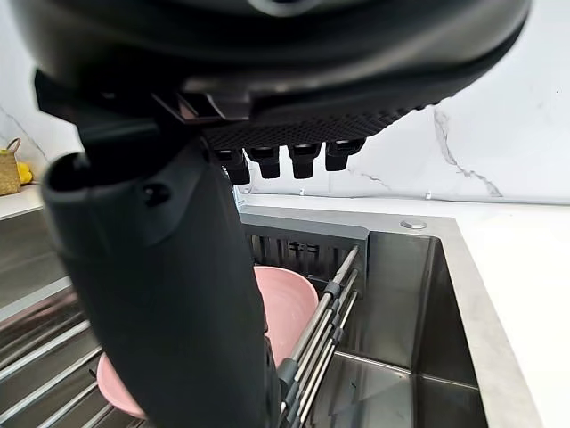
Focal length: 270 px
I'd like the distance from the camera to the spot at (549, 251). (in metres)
0.286 meters
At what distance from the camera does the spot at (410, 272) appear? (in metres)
0.306 meters
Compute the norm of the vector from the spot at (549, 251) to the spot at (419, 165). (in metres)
0.185 meters
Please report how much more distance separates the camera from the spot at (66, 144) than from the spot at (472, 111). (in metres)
0.381 meters
